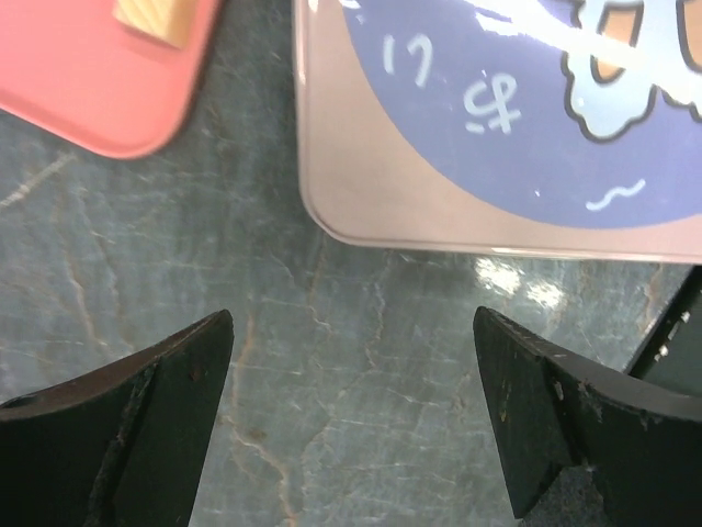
Input: In a straight line, how far is the pink tray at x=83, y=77 from the fingertips? Round it. Spell it out.
Output: seventeen centimetres
